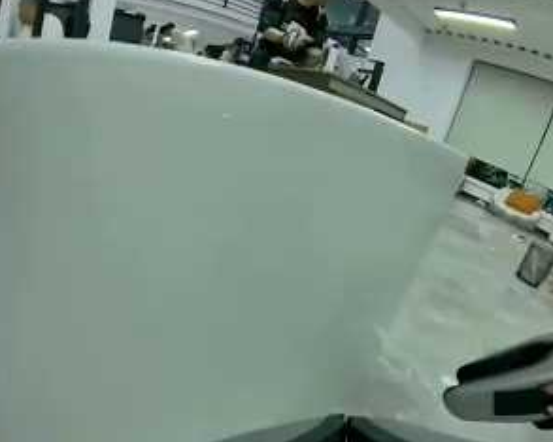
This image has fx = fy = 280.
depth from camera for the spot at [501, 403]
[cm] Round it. Roughly 13cm.
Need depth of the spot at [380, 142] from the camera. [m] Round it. I'd say 0.27m.
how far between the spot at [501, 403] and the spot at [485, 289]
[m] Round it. I'd say 1.53m.
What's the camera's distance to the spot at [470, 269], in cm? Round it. Its depth is about 149cm.
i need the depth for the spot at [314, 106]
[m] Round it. Looks like 0.21m.
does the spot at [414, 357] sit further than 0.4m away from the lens Yes
